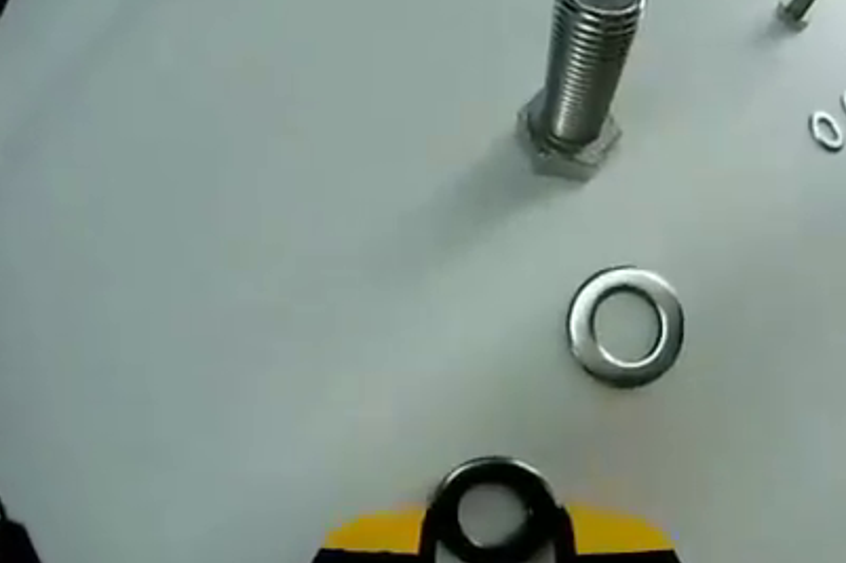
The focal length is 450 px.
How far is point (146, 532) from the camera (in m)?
0.126
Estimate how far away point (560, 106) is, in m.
0.112
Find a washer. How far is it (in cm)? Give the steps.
Position in the image: (644, 283)
Edge pixels: (626, 266), (626, 386)
Size in the image = 386 - 266 = 120 px
Actual size ≈ 3.7 cm
Distance = focal length * actual size / size in the image = 450 * 3.7 / 120 = 13.9 cm
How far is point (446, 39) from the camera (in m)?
0.150
